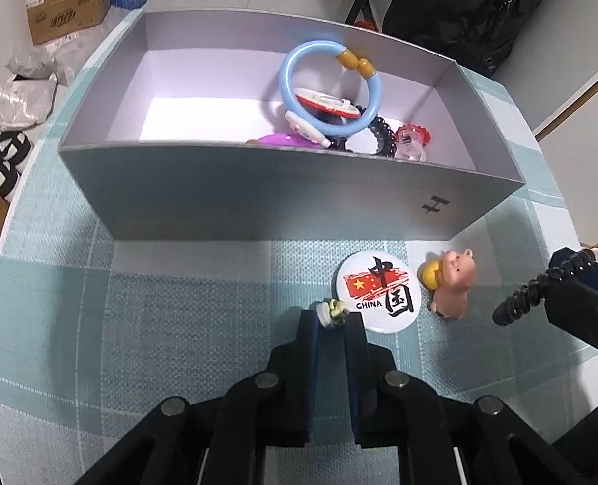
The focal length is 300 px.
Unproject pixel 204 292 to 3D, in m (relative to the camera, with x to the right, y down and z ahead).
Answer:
(-0.040, 0.021, 0.122)

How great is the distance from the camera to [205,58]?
0.14 metres

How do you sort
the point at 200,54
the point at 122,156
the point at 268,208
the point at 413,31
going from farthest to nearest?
the point at 413,31
the point at 200,54
the point at 268,208
the point at 122,156

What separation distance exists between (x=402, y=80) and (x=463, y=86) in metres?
0.04

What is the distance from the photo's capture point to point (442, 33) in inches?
13.79

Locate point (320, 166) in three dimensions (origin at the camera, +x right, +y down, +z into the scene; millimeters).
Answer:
(6, -23, 90)

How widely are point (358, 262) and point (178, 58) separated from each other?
146 millimetres

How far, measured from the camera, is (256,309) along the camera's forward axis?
124mm

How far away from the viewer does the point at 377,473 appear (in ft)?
0.33

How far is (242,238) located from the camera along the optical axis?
0.13m

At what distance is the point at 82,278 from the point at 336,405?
4.88 inches

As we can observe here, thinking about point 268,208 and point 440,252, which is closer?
point 268,208

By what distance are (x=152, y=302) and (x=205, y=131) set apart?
0.09m

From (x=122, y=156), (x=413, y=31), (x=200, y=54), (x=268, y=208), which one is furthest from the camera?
(x=413, y=31)

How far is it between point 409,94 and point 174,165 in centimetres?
15.9

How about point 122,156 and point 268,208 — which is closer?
point 122,156

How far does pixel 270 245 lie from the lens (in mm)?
137

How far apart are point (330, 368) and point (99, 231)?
122 mm

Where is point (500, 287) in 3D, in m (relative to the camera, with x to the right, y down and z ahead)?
(0.125, 0.028, 0.156)

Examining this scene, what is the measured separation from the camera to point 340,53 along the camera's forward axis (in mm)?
137

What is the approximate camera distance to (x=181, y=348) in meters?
0.11

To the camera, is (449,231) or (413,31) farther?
(413,31)

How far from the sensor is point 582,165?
36.8 centimetres
